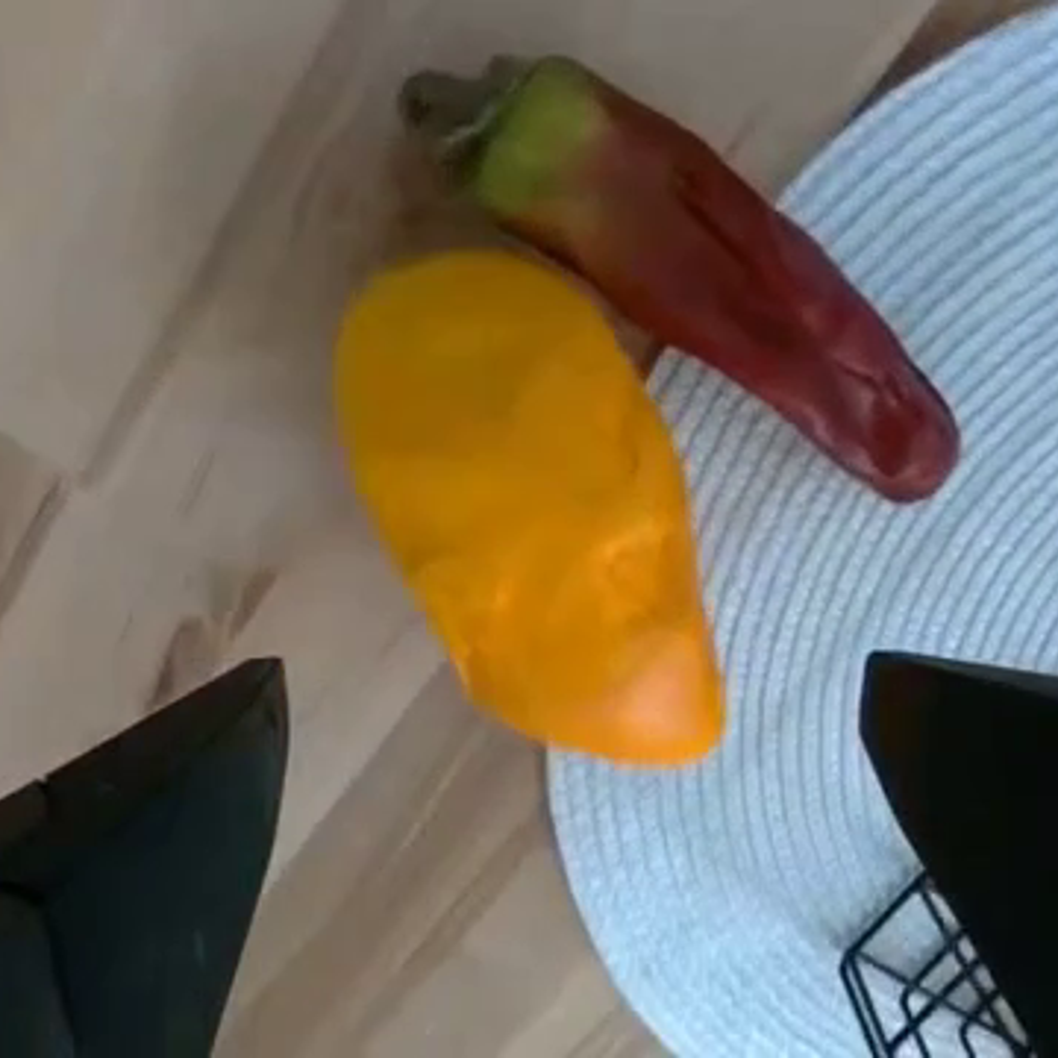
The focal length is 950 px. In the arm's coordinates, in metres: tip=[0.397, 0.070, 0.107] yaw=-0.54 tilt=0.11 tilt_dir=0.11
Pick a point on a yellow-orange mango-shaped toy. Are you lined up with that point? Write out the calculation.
Yellow-orange mango-shaped toy: at (533, 501)
Going straight down, the gripper lands at: (513, 531)
Offset right in the picture ≈ 0.004 m
Offset up in the picture ≈ 0.006 m
Picture right, in the arm's axes = (cos(yaw), sin(yaw)) = (cos(-0.54), sin(-0.54)) = (0.858, -0.514)
Picture up, in the arm's axes = (-sin(yaw), cos(yaw)) = (0.514, 0.858)
Move = offset right × picture right + offset up × picture up = 0.004 × (0.858, -0.514) + 0.006 × (0.514, 0.858) = (0.007, 0.003) m
Target = tip + move = (0.397, 0.070) + (0.007, 0.003) = (0.404, 0.073) m
Distance to move = √(0.007² + 0.003²) = 0.008 m
Lined up (within 0.02 m)? 0.008 < 0.02, so yes
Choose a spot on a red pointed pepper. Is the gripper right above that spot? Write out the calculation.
Red pointed pepper: at (724, 265)
Going straight down, the gripper lands at: (513, 531)
Offset right in the picture ≈ 0.044 m
Offset up in the picture ≈ 0.046 m
Picture right, in the arm's axes = (cos(yaw), sin(yaw)) = (cos(-0.54), sin(-0.54)) = (0.858, -0.514)
Picture up, in the arm's axes = (-sin(yaw), cos(yaw)) = (0.514, 0.858)
Move = offset right × picture right + offset up × picture up = 0.044 × (0.858, -0.514) + 0.046 × (0.514, 0.858) = (0.061, 0.017) m
Target = tip + move = (0.397, 0.070) + (0.061, 0.017) = (0.458, 0.087) m
Distance to move = √(0.061² + 0.017²) = 0.063 m
Lined up (within 0.02 m)? 0.063 ≥ 0.02, so no
